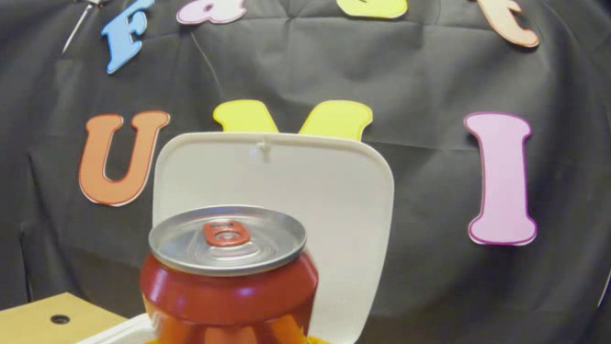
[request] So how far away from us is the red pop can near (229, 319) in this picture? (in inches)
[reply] About 2.7 in
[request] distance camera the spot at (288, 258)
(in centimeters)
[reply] About 8.4 cm
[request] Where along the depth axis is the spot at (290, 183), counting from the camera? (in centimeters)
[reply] About 21.4 cm
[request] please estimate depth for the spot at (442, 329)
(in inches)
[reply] About 19.7 in
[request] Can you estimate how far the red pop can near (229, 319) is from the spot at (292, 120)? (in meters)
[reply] About 0.586 m
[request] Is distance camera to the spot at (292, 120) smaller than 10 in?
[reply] No
